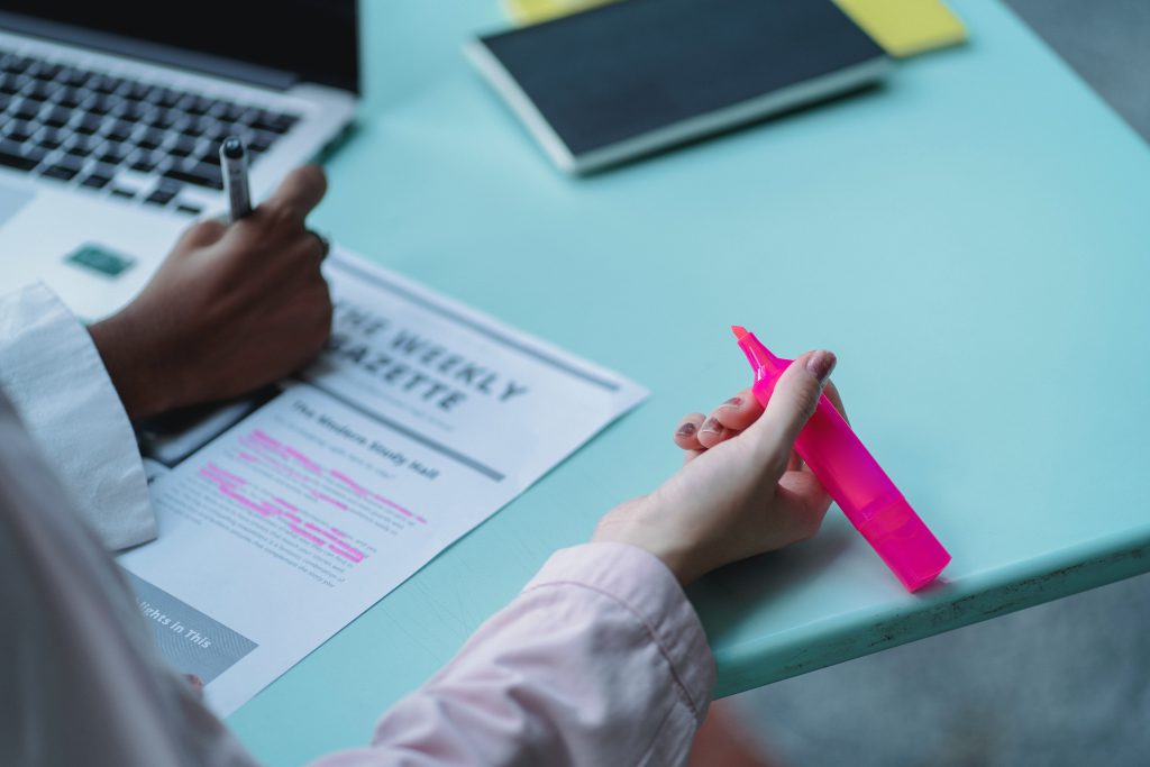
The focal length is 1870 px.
How long is the pink highlighter at (x=854, y=480) in actual size? Answer in cm.
Answer: 12.7
Does the pink highlighter at (x=854, y=480) surpass 1 cm in width? Write 1 for yes and 0 for no.
Answer: 1
How wide does the black pen at (x=236, y=176) measure? Answer in cm.
Answer: 1.0
